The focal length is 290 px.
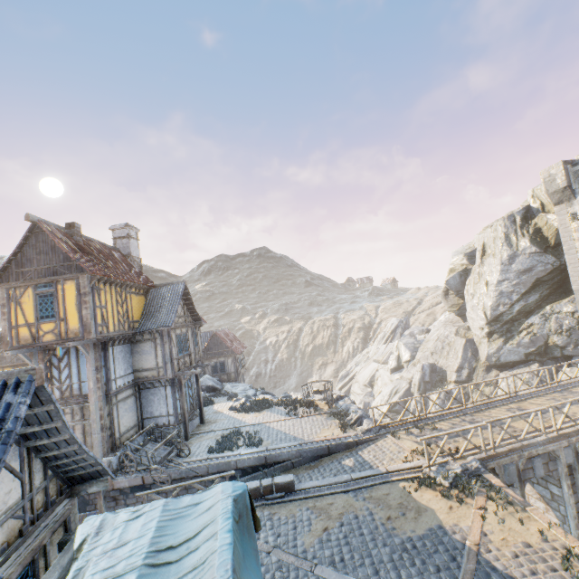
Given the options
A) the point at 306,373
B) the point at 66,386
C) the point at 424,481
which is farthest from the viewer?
the point at 306,373

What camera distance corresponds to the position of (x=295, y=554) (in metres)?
8.21

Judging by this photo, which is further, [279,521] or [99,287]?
[99,287]

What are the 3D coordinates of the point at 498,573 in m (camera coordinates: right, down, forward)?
(4.94, 6.69, 6.83)

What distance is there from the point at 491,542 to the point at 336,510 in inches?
172

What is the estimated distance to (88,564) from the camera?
4.78m

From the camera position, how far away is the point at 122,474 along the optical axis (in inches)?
563

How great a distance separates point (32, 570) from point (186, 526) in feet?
8.18

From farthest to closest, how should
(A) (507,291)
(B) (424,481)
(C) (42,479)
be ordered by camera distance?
(A) (507,291) → (B) (424,481) → (C) (42,479)

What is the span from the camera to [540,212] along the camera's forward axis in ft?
86.2

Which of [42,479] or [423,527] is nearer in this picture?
[42,479]

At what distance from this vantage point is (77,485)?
21.7ft

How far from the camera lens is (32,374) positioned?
470cm

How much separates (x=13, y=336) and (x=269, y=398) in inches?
641

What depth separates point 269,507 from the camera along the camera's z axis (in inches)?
407

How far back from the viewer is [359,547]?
26.6ft

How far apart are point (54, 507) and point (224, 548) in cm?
404

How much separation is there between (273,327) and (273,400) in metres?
57.3

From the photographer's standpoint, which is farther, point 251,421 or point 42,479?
point 251,421

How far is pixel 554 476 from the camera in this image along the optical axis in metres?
12.0

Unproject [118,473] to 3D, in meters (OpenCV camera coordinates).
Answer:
(-8.55, 9.18, 14.43)

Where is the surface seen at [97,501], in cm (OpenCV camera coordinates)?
(-939, 1036, 1414)

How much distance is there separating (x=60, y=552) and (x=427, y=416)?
51.4 feet
